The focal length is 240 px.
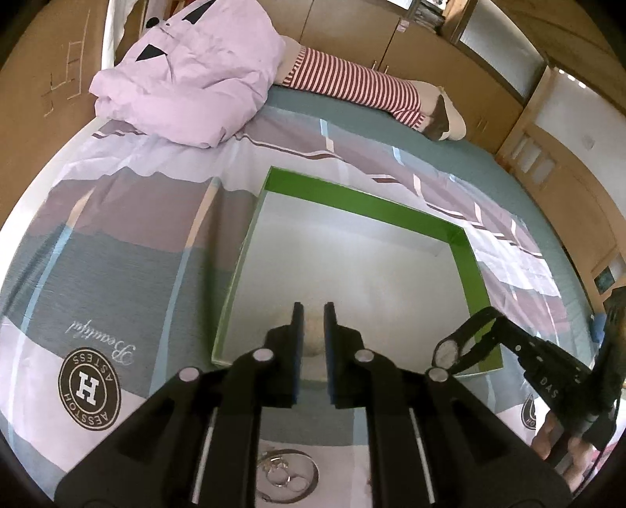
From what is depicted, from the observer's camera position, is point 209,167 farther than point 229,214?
Yes

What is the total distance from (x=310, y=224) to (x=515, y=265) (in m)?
0.519

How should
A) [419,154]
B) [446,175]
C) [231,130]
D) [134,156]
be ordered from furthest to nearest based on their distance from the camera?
[419,154] > [446,175] > [231,130] > [134,156]

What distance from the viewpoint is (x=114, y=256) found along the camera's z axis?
0.200 metres

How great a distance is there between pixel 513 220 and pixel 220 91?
852 millimetres

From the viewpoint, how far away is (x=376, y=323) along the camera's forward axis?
0.246m

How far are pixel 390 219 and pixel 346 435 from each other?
0.271 m

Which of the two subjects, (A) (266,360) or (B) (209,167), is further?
(B) (209,167)

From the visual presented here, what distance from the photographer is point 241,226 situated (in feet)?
0.913

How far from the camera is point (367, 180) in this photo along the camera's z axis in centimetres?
40.4

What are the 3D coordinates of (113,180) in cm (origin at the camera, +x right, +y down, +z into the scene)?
(-29.0, -9.8, 24.8)

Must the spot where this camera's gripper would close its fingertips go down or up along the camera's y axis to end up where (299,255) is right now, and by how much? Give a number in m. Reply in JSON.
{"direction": "up", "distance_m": 0.026}

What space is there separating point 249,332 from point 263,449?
0.363 ft

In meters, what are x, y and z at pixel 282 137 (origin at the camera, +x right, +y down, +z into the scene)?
(-0.062, -0.221, 0.441)

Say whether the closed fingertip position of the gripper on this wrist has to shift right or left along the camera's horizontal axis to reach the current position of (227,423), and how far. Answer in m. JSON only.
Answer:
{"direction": "left", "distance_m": 0.021}

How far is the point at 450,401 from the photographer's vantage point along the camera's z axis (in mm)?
52

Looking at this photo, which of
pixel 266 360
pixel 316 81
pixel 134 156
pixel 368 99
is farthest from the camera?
pixel 368 99

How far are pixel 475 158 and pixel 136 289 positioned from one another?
1316 millimetres

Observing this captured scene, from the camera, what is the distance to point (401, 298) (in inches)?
10.74

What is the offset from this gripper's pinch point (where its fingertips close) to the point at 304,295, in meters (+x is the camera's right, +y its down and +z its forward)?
(-0.008, 0.014, 0.114)

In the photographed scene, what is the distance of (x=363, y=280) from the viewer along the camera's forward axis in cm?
27.5

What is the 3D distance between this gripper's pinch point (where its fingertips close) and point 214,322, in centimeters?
12.0

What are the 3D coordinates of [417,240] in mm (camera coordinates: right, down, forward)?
(152, -11, 329)

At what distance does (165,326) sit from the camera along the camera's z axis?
0.599 ft

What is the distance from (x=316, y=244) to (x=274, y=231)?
0.169 feet

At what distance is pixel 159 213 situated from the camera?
25.2 cm

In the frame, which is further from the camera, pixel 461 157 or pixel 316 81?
pixel 461 157
